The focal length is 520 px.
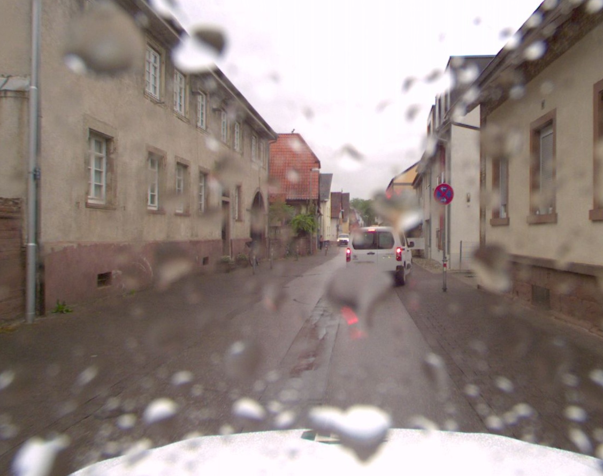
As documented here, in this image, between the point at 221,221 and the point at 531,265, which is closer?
the point at 531,265

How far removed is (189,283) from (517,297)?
9134mm

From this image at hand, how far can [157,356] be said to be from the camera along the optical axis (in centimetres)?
655

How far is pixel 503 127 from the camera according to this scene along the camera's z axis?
12.4 meters

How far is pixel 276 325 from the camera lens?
8.78m

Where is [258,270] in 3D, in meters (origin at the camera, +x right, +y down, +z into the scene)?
(-1.68, 1.29, 20.73)

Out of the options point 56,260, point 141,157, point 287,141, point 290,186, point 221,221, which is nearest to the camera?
point 56,260

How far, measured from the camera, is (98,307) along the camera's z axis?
10397 mm

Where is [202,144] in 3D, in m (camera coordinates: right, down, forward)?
(-3.39, -3.21, 18.18)

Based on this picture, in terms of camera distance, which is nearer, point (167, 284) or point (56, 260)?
point (56, 260)

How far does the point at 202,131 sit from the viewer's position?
18177mm

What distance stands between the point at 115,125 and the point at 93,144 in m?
0.82

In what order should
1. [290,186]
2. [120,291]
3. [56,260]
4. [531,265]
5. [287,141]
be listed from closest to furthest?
[56,260] → [531,265] → [120,291] → [290,186] → [287,141]

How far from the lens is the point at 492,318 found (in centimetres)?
922

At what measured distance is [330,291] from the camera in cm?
1557

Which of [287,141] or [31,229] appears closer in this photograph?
[31,229]

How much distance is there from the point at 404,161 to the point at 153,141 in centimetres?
670

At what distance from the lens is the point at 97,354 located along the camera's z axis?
6447 mm

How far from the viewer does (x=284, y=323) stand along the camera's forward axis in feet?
29.6

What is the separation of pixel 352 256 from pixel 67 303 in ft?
26.7

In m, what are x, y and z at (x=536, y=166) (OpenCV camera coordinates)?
(4.82, -1.44, 10.30)

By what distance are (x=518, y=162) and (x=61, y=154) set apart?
30.6 feet

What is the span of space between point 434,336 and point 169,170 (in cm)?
980
